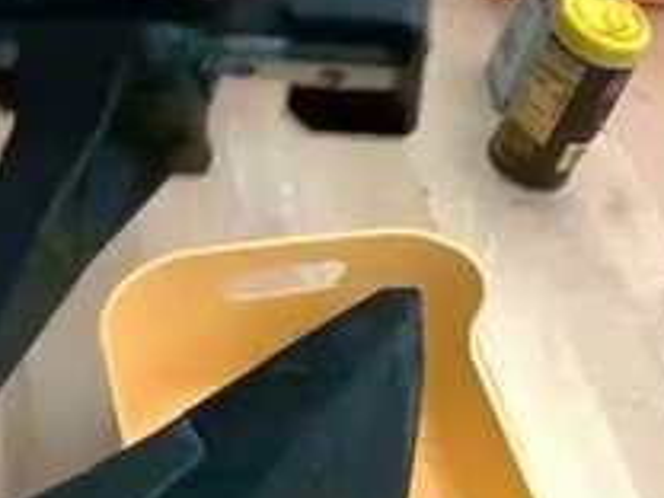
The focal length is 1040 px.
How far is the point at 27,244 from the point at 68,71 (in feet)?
0.11

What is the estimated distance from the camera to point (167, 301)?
1.245 feet

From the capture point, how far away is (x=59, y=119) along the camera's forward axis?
0.704 ft

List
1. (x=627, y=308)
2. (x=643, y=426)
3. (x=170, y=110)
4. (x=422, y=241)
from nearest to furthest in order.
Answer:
(x=170, y=110)
(x=422, y=241)
(x=643, y=426)
(x=627, y=308)

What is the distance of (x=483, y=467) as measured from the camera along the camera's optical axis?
0.40 metres

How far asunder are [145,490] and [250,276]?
319mm

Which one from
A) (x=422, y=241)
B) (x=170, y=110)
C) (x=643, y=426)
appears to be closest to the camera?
(x=170, y=110)

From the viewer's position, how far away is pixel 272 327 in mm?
413

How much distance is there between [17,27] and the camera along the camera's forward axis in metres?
0.21

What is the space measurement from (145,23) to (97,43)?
0.58 inches

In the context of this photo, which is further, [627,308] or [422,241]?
[627,308]

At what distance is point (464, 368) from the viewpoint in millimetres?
411

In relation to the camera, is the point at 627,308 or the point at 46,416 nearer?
the point at 46,416

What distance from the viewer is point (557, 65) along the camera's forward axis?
0.49 meters

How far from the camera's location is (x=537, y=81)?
50.9cm

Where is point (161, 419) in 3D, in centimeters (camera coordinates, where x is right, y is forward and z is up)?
(-6.0, 41.7, -6.3)

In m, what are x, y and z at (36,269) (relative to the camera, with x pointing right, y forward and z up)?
(-0.054, 0.215, -0.003)

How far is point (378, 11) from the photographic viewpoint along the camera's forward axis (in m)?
0.21

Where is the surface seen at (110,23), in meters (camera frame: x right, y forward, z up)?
(-0.042, 0.211, 0.044)

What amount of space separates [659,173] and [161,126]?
0.42 m

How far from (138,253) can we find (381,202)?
0.12 metres

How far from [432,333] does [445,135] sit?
0.17 meters
